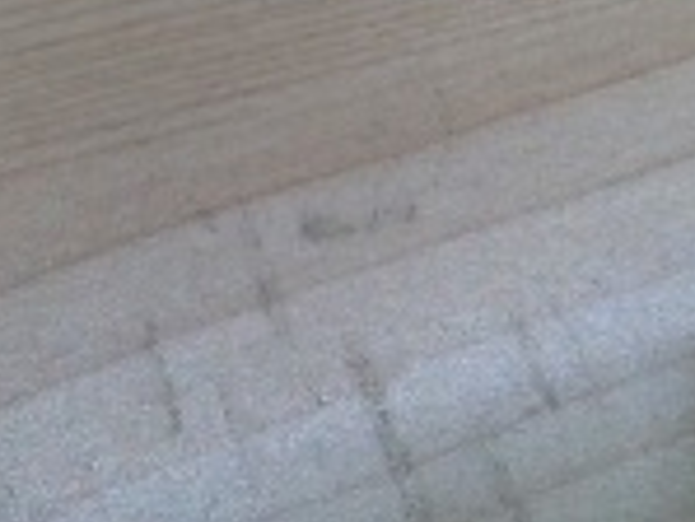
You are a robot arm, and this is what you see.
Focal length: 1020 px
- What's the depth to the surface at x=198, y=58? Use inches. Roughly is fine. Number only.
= 4
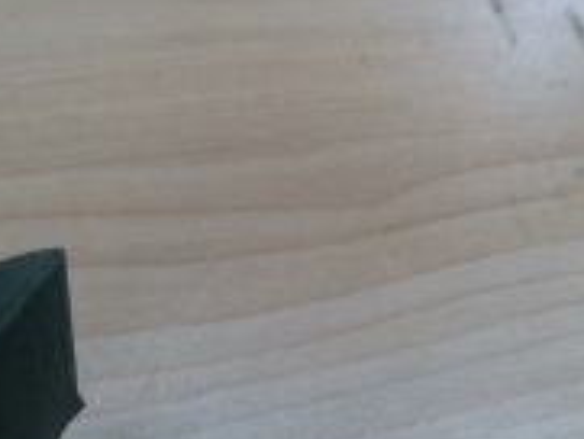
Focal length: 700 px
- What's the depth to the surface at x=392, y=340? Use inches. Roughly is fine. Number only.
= 5
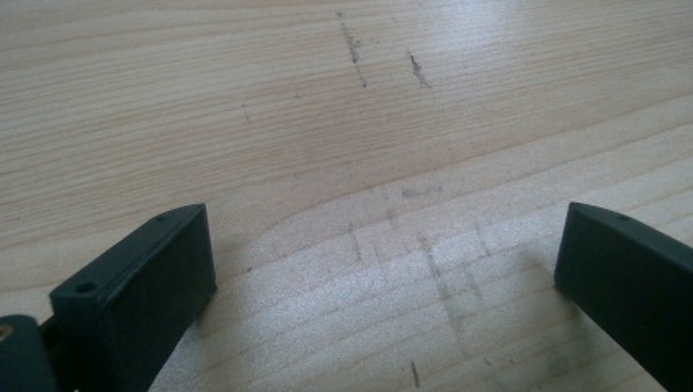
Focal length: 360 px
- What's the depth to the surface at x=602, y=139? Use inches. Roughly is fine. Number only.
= 5
